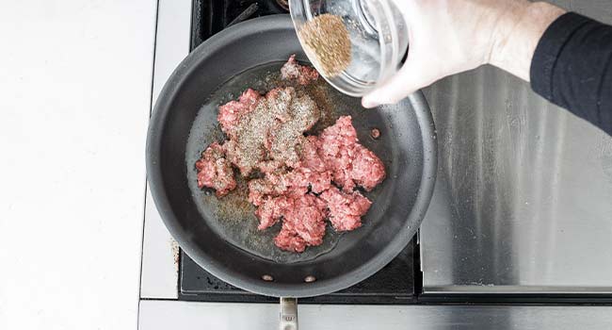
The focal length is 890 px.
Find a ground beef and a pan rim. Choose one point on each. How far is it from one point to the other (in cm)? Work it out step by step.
Ground beef: pixel (292, 163), depth ≈ 93.9 cm
Pan rim: pixel (239, 277), depth ≈ 87.9 cm
Offset in the image plane ≈ 12.4 cm
Depth offset = 93.9 - 87.9 = 6.0 cm
Straight-line distance = √(offset in the image plane² + depth offset²) = √(12.4² + 6.0²) = 13.8 cm
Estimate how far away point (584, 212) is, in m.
0.944
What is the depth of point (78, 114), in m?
1.013
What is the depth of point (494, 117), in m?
0.963
